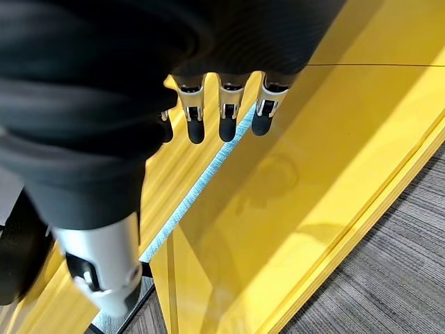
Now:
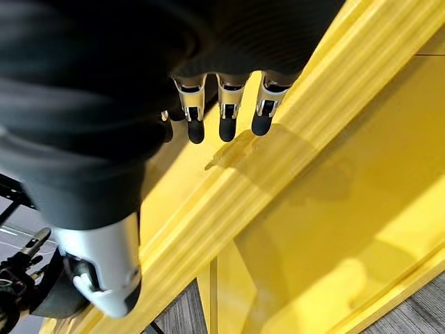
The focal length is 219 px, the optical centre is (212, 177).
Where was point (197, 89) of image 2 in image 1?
on the gripper
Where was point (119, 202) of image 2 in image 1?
on the gripper
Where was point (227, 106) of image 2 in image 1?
on the gripper
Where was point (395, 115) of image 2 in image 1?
[310, 114]
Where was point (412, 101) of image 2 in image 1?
[322, 101]
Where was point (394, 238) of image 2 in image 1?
[317, 218]
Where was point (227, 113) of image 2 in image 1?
on the gripper
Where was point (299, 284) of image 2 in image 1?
[248, 274]
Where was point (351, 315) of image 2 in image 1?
[291, 292]
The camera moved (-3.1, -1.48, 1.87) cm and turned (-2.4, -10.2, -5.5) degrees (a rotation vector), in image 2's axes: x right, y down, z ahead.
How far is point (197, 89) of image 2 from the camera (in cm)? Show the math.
In image 1: it moves with the camera, so can't triangulate
Depth ≈ 13.6 cm
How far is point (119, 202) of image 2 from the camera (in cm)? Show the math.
In image 1: it moves with the camera, so can't triangulate
Depth ≈ 6.4 cm
